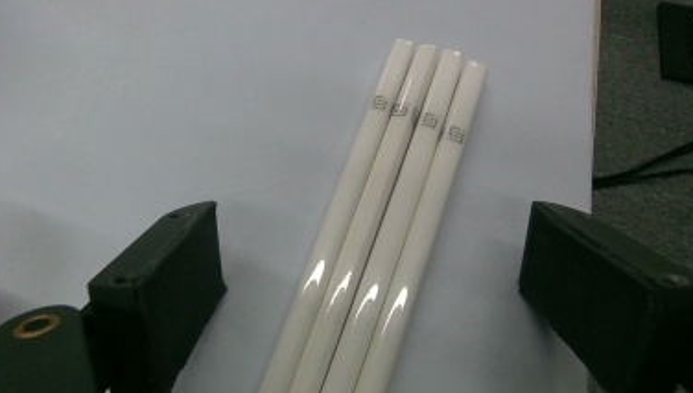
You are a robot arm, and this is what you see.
Prompt: How far is the pale blue cloth @ (x=133, y=98) located from the surface at (x=362, y=338)? Reply in plain English.
Response: 4.2 in

Prompt: In this image, is the pale blue cloth @ (x=133, y=98) over 8 in away from the camera?
Response: Nope.

Prompt: Need depth of the surface at (x=258, y=148) from the camera. Reply in plain English.
Response: It's 4.8 in away.

Prompt: The surface at (x=631, y=285) vs the surface at (x=469, y=76): is the first one nearer the camera?
Response: Yep.

Prompt: Check if the surface at (x=362, y=338) is closer to camera than the surface at (x=255, y=71).
Response: Yep.

Prompt: What's the depth of the surface at (x=139, y=135) in this frame? Reply in plain English.
Response: Roughly 4.9 in from the viewpoint.

Prompt: Give the depth of the surface at (x=93, y=202) relative to the camera. Reply in plain English.
Response: I'd say 4.5 in.

